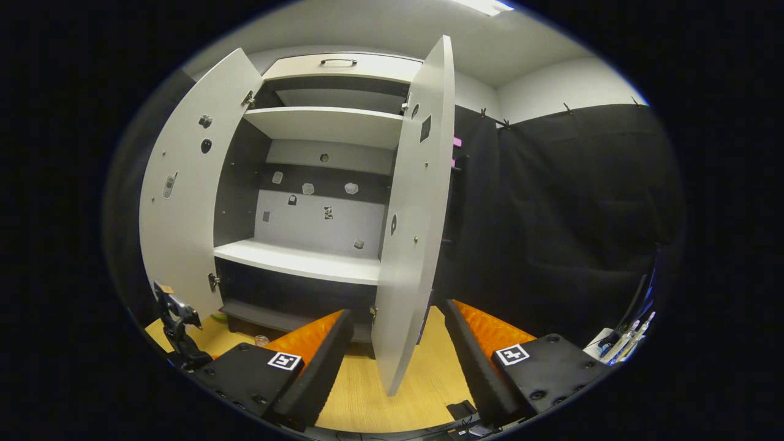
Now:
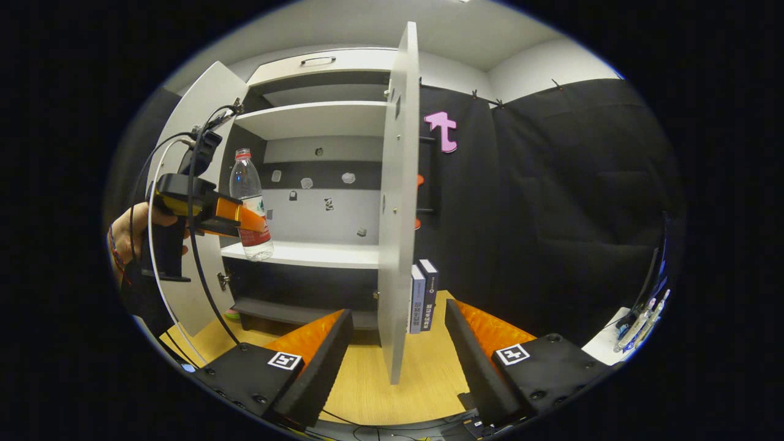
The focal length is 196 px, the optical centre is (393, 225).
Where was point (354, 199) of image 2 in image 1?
[354, 211]
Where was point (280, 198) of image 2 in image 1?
[279, 201]
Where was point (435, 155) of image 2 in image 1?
hidden
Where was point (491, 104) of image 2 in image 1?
[498, 124]
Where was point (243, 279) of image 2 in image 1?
[233, 282]
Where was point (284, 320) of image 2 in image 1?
[273, 326]
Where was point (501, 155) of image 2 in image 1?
[501, 176]
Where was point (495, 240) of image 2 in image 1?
[487, 259]
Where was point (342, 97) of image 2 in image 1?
[355, 104]
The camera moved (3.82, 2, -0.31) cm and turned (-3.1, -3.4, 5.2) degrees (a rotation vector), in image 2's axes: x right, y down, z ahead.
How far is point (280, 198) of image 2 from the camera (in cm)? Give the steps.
In image 1: (279, 201)
Lens distortion: too large to triangulate
Depth ≈ 65.5 cm
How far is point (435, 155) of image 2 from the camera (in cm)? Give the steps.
In image 1: hidden, so can't triangulate
Depth ≈ 93.9 cm
